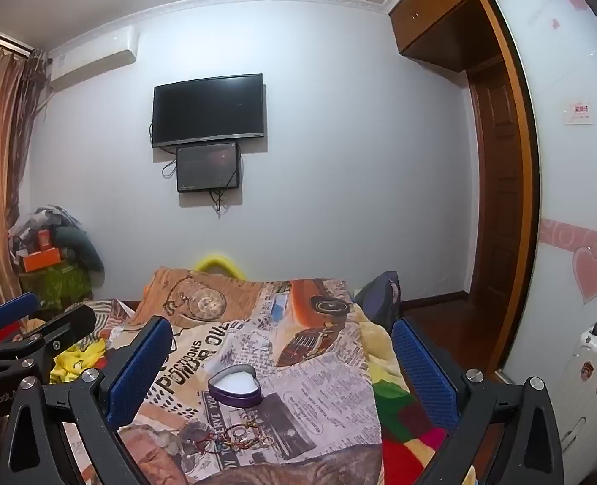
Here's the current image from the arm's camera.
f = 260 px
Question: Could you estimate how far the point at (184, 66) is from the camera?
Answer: 1374 millimeters.

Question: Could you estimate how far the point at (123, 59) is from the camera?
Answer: 1227 millimeters.

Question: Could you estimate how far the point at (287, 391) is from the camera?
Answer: 438 millimeters.

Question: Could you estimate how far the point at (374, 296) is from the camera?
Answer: 1619 millimeters.

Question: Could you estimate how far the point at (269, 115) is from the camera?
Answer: 1533 millimeters.

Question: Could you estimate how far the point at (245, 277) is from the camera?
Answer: 1706 millimeters.

